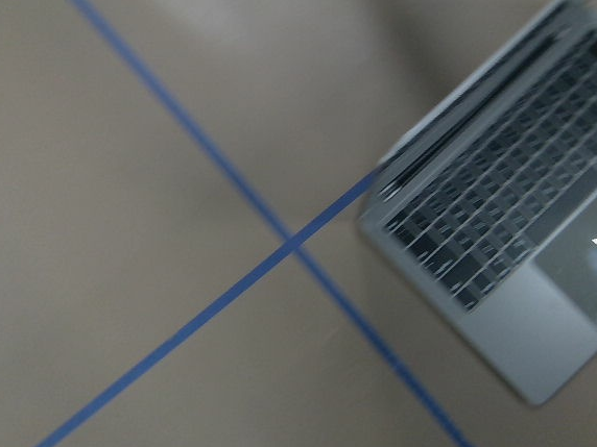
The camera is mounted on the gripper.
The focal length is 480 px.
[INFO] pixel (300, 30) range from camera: 43 centimeters.
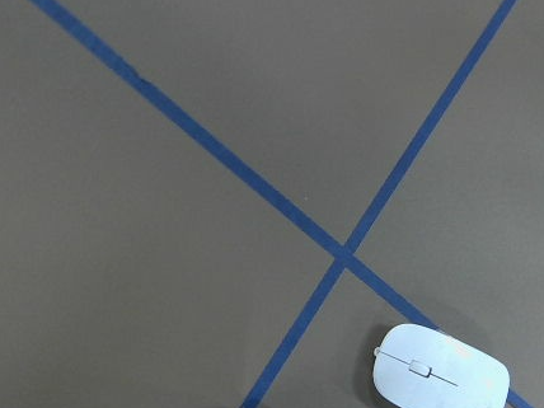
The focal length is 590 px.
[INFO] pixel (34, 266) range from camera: 34 centimeters.
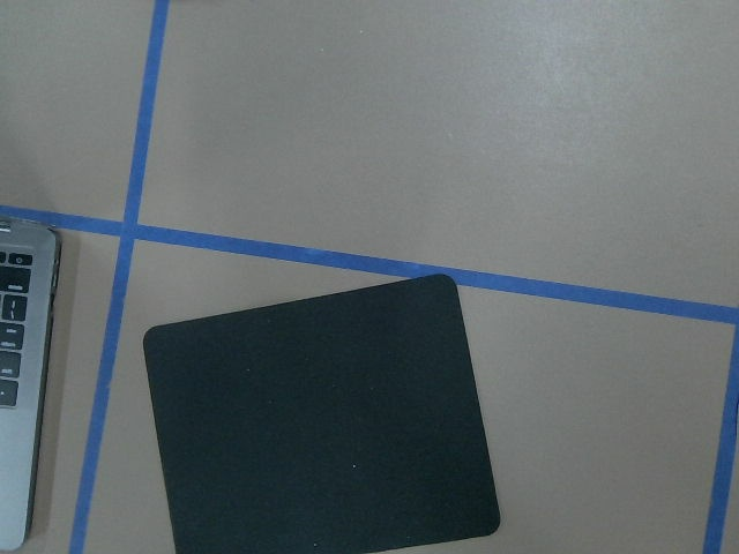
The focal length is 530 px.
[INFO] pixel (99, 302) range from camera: 36 centimeters.
